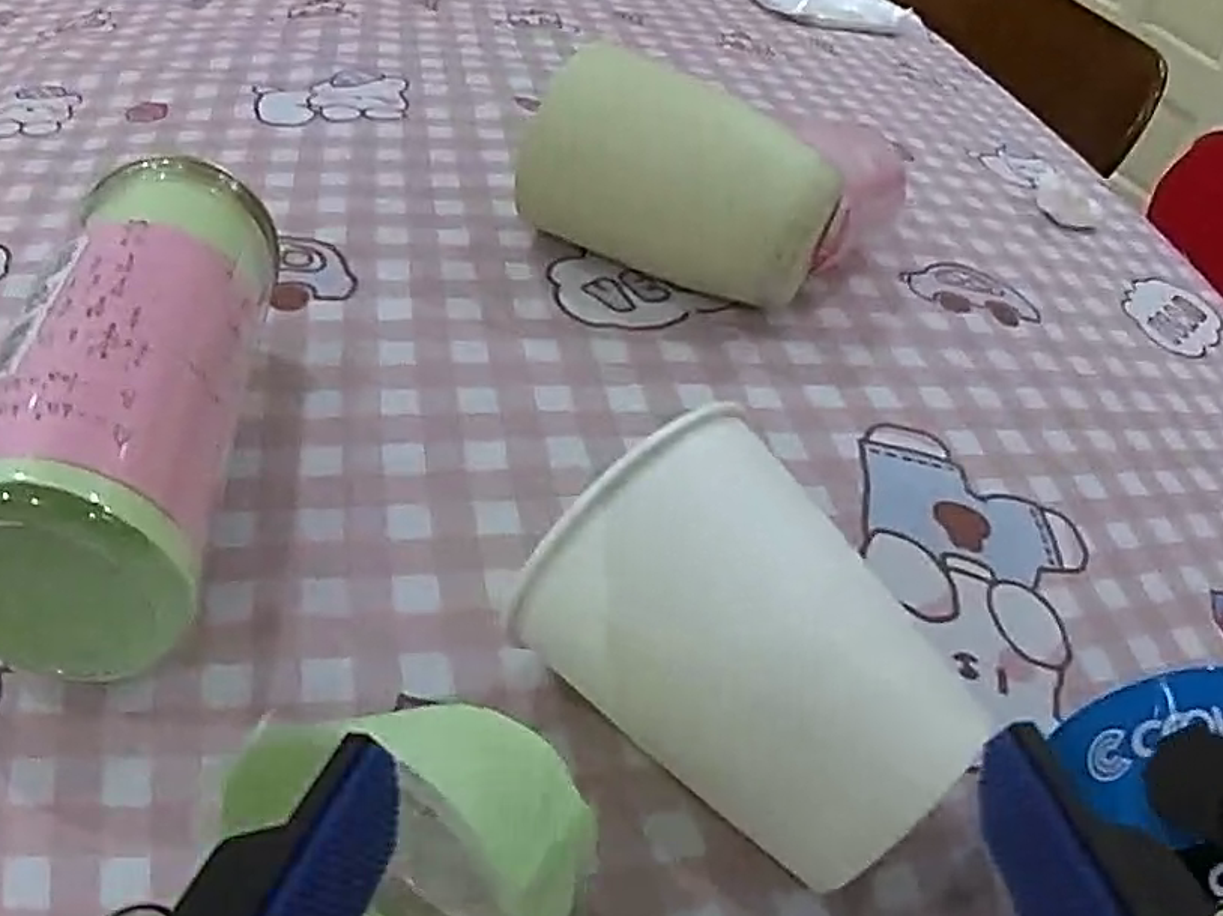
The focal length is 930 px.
Does a band rising from the image's bottom edge touch the white paper cup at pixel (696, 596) before it touches the pale green roll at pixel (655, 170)?
Options: yes | no
yes
Suppose the gripper picks items starting from the bottom of the frame and working up. Which of the pale green roll or the white paper cup does it pick first?
Options: the pale green roll | the white paper cup
the white paper cup
Is it false that the white paper cup is closer to the camera than the pale green roll?
Options: yes | no
no
